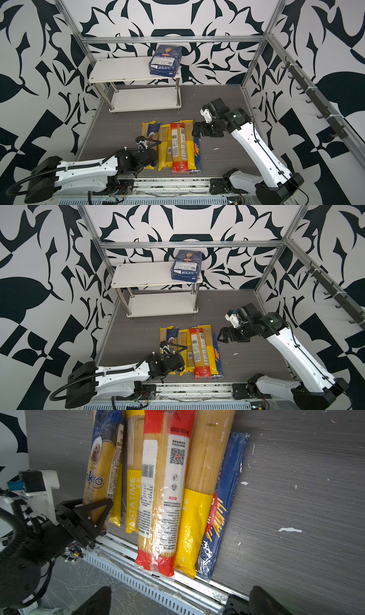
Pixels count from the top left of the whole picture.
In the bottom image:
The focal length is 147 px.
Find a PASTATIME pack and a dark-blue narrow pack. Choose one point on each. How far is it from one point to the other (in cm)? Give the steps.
PASTATIME pack: pixel (132, 479), depth ~ 33.7 cm
Dark-blue narrow pack: pixel (226, 490), depth ~ 26.6 cm
Difference in the image plane ~ 19.7 cm
Depth difference = 33.7 - 26.6 = 7.1 cm
Straight-line distance = sqrt(difference in the image plane**2 + depth difference**2) = sqrt(19.7**2 + 7.1**2) = 20.9 cm
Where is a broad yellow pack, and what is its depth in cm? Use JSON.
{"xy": [206, 479], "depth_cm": 25.1}
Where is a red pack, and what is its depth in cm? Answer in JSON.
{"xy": [163, 490], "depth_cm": 25.0}
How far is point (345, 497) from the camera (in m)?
0.229
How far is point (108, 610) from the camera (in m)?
0.092
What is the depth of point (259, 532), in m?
0.285
